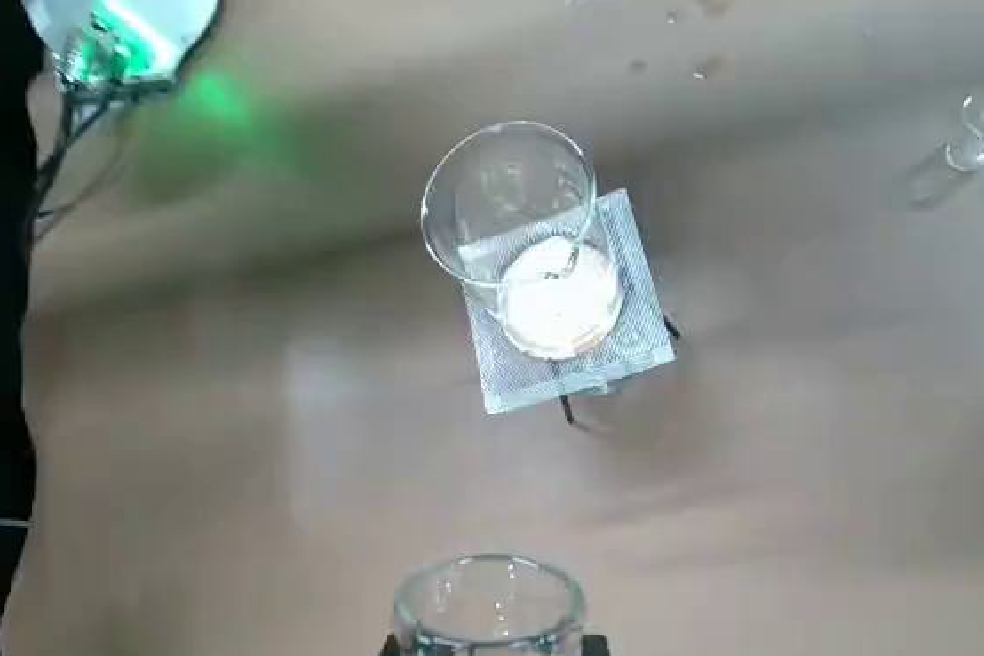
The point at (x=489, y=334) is 129 millimeters above the table.
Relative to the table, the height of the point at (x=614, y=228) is 128 millimeters.
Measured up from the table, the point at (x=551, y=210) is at 234 millimeters.
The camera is 544 millimeters above the table.
